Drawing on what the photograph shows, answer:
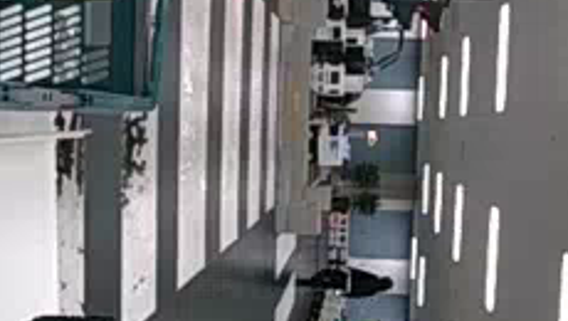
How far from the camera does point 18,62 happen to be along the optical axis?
0.482 metres

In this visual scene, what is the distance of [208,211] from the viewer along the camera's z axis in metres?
3.834

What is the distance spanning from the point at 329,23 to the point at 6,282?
8.739 metres

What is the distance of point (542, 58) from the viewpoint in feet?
15.686

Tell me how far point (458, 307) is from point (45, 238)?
8372 millimetres

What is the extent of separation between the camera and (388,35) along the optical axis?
43.167ft

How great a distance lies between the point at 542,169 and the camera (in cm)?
466.0

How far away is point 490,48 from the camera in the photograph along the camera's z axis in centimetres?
683.3

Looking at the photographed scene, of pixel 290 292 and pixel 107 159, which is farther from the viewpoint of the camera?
pixel 290 292

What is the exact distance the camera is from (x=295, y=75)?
718.9cm

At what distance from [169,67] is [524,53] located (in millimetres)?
3898

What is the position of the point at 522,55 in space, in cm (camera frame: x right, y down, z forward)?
(246.5, -108.7, 536.0)

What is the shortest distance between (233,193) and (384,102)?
9.210 metres

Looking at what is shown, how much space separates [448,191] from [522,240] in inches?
170.96

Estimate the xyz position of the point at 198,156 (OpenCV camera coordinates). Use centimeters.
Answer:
(-54.7, -2.5, 353.9)

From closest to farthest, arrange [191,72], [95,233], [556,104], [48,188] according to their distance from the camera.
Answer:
[48,188], [95,233], [191,72], [556,104]

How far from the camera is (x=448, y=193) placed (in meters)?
9.402

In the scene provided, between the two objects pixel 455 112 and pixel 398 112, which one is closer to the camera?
pixel 455 112

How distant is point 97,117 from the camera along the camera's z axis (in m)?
2.226

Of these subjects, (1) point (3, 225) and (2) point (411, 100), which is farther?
(2) point (411, 100)

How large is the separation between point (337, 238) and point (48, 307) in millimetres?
12918

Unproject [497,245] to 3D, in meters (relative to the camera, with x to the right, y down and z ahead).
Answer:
(2.478, 0.989, 6.046)

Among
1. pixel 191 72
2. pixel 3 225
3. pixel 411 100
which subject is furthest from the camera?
pixel 411 100
